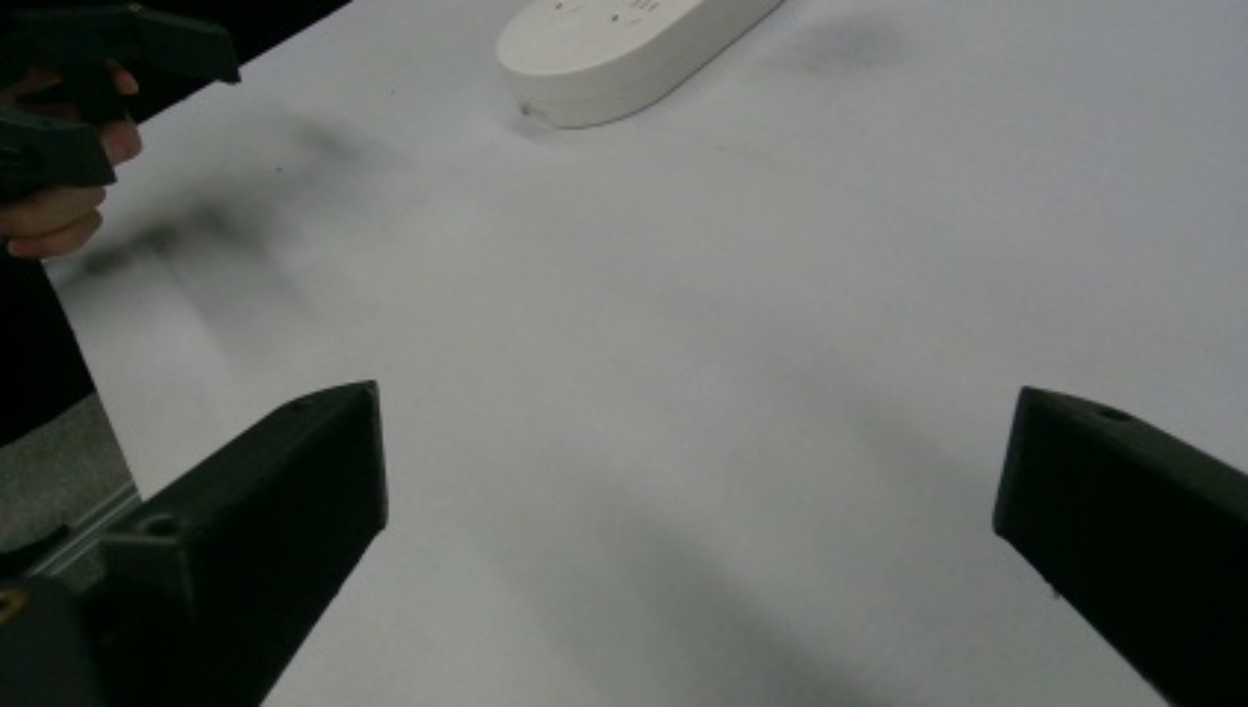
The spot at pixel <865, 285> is 0.000m above the table.
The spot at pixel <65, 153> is 0.091m above the table.
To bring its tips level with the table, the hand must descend 0.076m.
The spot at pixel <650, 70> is 0.016m above the table.
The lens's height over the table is 0.168m.
